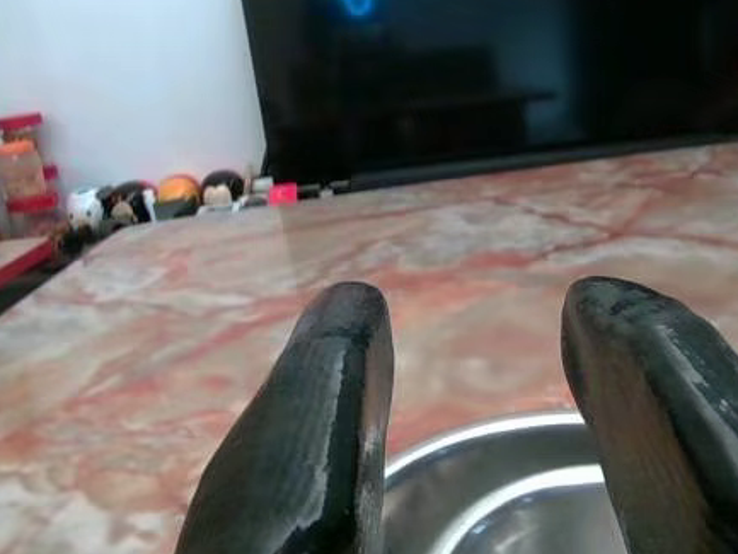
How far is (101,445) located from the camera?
0.364 metres

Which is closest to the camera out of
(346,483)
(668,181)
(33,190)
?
(346,483)

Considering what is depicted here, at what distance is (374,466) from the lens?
7.2cm

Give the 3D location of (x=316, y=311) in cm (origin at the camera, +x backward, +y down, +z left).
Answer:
(-9.2, 0.4, 0.7)

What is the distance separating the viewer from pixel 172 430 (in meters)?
0.366

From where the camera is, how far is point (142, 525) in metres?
0.294

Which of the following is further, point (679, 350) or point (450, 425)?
point (450, 425)

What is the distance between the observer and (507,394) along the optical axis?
1.118ft

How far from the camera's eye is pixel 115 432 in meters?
0.375

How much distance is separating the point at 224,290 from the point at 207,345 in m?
0.110

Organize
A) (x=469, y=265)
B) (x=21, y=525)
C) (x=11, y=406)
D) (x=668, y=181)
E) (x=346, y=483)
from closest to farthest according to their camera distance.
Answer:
(x=346, y=483), (x=21, y=525), (x=11, y=406), (x=469, y=265), (x=668, y=181)

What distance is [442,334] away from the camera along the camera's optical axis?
0.419 meters

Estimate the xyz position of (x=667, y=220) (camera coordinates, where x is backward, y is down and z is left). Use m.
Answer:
(-0.562, -0.047, -0.249)

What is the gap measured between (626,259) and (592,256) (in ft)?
0.089

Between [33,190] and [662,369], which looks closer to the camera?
[662,369]

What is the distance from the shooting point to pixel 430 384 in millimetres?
363

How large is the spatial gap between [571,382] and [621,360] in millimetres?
31

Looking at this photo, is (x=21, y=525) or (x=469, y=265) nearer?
(x=21, y=525)

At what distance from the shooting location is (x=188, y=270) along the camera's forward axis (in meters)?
0.648

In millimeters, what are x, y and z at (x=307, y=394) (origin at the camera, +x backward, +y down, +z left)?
(-68, 11, 6)

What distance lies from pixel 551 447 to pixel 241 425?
17.4 cm

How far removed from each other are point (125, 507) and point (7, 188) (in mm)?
1227

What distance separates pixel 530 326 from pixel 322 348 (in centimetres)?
35.0
